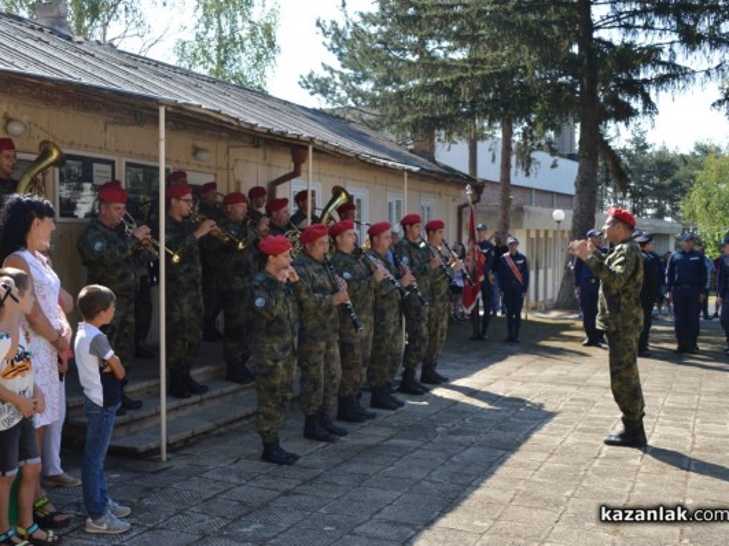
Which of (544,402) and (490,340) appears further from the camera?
(490,340)

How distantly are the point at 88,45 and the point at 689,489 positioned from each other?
872cm

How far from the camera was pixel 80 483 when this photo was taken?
19.1 ft

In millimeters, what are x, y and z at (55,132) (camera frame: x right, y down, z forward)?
(-2966, -1351, 7858)

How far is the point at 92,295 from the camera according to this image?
4.96m

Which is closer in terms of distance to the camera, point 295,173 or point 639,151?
point 295,173

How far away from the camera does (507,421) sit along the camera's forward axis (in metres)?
8.34

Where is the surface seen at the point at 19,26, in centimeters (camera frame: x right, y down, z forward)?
(-387, -277, 919)

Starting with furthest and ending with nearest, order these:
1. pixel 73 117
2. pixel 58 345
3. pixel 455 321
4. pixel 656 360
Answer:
pixel 455 321, pixel 656 360, pixel 73 117, pixel 58 345

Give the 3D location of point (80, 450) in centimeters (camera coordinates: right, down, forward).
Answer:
(-229, 143, 659)

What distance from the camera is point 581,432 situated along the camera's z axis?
7869mm

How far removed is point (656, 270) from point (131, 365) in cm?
877

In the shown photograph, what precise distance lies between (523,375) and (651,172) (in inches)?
2343

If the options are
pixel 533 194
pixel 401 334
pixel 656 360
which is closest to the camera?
pixel 401 334

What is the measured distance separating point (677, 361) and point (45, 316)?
10.6m

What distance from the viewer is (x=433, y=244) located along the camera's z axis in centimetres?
1037

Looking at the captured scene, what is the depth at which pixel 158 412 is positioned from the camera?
7.14 metres

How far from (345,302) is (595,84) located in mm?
12358

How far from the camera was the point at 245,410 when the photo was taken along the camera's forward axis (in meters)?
7.95

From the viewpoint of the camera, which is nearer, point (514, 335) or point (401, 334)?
point (401, 334)

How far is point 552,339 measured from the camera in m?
15.2

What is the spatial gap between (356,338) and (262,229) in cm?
190

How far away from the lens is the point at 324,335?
719cm
